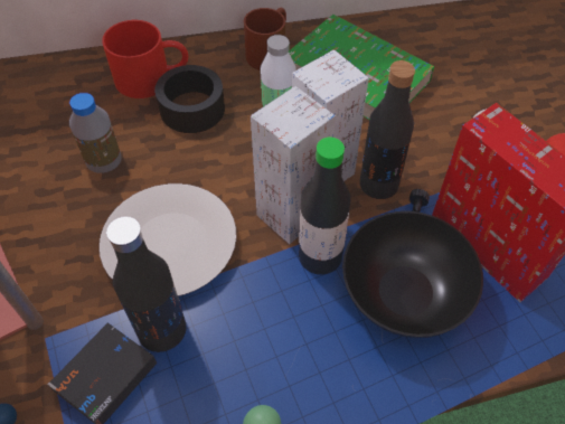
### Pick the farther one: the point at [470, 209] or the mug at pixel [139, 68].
The mug at pixel [139, 68].

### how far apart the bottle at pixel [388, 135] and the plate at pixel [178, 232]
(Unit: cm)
31.8 centimeters.

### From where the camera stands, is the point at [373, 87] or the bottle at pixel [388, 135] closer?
The bottle at pixel [388, 135].

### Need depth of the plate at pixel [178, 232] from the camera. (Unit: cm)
87.9 centimeters.

